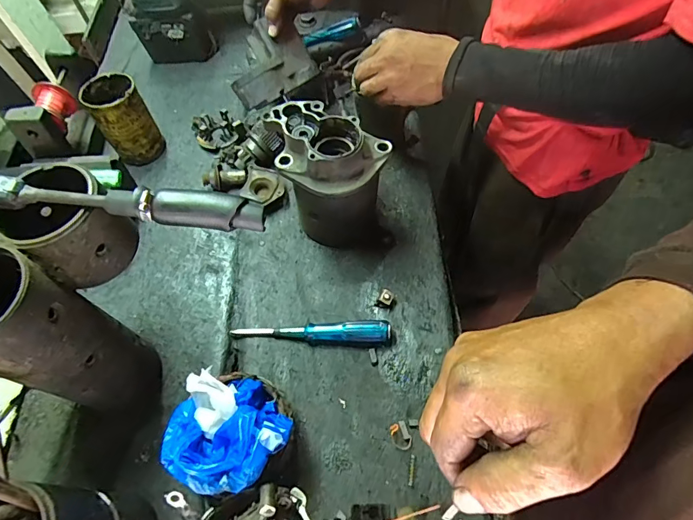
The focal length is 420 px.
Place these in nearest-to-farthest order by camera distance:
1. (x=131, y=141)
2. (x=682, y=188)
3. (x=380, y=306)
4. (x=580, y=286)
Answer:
(x=380, y=306) < (x=131, y=141) < (x=580, y=286) < (x=682, y=188)

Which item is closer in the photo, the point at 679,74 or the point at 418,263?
the point at 679,74

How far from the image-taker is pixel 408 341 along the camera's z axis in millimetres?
530

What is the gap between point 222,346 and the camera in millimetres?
531

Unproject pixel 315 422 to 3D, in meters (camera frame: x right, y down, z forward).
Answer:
(-0.035, 0.188, 0.489)

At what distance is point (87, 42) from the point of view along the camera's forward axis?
788 millimetres

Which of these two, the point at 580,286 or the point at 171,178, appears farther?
the point at 580,286

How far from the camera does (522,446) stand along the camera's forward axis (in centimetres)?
20.3

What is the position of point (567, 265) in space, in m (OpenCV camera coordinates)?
(0.731, 0.019, 1.399)

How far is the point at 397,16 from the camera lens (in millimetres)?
842

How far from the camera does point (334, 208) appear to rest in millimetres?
517

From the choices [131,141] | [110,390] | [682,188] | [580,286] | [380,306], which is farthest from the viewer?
[682,188]

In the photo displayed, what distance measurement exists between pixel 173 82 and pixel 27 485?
69.4 centimetres

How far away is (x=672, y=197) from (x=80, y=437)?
6.408 feet

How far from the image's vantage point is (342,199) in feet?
1.636

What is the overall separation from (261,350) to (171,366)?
110 mm

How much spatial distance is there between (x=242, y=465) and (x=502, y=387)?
0.906 ft

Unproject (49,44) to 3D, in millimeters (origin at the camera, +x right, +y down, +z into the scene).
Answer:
(-582, -422, 830)

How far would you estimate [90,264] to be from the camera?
376 millimetres

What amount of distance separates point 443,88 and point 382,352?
324mm

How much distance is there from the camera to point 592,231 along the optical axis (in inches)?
61.48

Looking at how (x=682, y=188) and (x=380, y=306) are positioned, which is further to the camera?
(x=682, y=188)

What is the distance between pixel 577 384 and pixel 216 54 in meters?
0.846
